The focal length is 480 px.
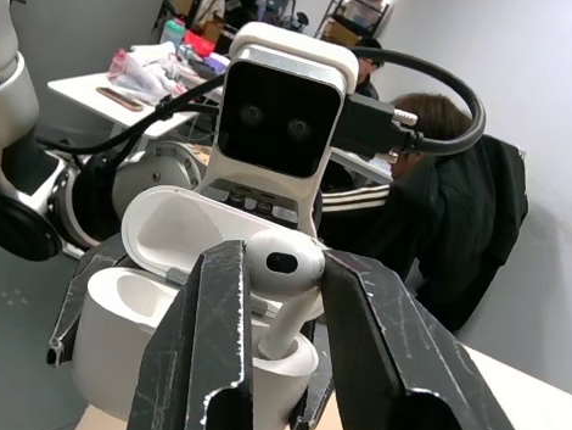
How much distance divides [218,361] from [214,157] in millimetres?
130

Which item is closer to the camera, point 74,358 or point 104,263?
point 74,358

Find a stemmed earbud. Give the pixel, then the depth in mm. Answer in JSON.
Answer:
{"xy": [282, 277], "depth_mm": 97}

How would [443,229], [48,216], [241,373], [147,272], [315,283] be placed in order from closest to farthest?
[241,373]
[315,283]
[147,272]
[48,216]
[443,229]

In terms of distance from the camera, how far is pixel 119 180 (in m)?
0.29

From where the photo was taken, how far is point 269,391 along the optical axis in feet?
0.34

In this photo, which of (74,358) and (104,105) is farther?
(104,105)

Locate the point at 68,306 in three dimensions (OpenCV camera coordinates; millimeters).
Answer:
(-55, 23, 116)

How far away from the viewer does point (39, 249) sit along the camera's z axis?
12.61 inches

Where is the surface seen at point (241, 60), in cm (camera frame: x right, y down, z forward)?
(-1.4, -5.0, 15.5)

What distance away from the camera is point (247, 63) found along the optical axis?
15.5 cm

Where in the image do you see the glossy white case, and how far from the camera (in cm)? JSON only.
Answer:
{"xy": [116, 352], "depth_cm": 9.7}

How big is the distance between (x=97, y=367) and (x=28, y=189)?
0.816 feet

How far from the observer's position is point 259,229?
0.16 metres

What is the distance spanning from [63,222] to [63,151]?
52mm

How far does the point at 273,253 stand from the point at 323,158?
0.09 meters

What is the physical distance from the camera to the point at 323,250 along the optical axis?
101 mm

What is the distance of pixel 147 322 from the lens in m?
0.10

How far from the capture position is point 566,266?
42.82 inches
